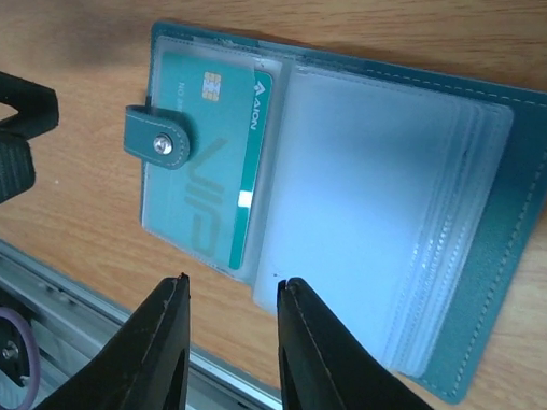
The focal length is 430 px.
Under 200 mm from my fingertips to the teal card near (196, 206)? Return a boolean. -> true
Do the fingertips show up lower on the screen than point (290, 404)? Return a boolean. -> false
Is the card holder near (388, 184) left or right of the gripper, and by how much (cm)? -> 4.9 cm right
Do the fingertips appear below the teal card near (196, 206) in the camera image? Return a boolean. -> true
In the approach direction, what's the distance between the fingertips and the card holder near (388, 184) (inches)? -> 1.7 in
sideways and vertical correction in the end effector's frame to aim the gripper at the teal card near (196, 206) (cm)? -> 1.6 cm left / 3.1 cm down
